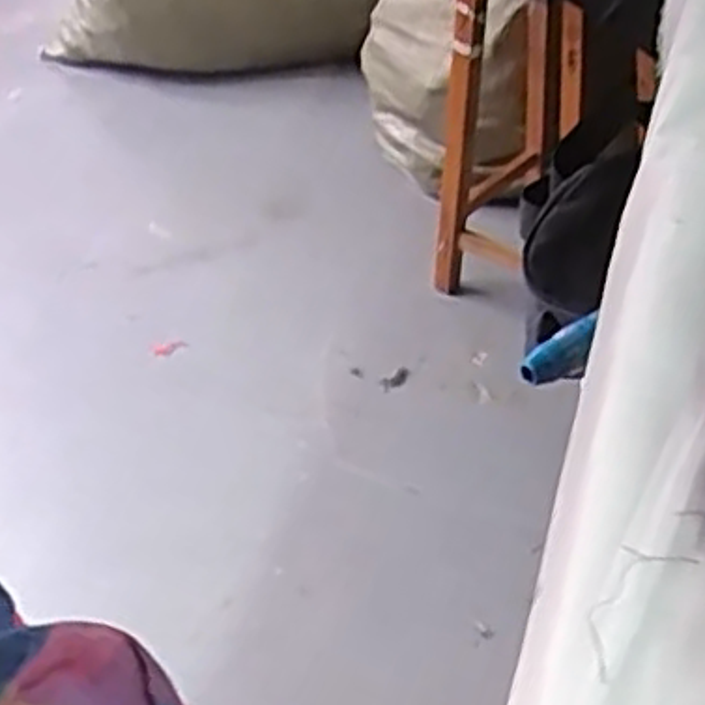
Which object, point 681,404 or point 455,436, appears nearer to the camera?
point 681,404

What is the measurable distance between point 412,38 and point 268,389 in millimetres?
721

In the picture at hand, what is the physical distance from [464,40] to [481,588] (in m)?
0.77

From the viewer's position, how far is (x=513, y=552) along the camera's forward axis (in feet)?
4.36

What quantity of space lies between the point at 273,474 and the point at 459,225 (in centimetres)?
50.4

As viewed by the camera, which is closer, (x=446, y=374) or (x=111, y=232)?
(x=446, y=374)

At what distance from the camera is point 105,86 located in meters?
2.54

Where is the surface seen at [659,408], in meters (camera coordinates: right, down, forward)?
(0.137, 0.025, 0.471)

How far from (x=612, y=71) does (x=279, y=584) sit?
2.560 ft

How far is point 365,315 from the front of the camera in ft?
5.87

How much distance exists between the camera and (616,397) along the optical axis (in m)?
0.49

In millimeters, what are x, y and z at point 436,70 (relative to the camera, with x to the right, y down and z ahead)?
(149, -480, 1905)

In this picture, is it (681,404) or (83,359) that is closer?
(681,404)

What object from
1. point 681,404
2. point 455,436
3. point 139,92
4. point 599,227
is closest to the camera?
point 681,404

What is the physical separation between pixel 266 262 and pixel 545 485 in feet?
2.54

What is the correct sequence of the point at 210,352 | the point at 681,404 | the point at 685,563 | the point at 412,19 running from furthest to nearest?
the point at 412,19 > the point at 210,352 > the point at 681,404 > the point at 685,563

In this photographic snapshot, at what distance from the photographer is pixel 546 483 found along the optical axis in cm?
140.2

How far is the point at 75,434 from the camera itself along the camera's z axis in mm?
1762

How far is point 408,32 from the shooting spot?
1.98 meters

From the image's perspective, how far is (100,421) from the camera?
176.4cm

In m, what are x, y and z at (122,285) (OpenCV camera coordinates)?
(-0.386, -0.110, 1.918)

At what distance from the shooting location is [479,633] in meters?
1.27

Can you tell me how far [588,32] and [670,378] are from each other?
3.230ft
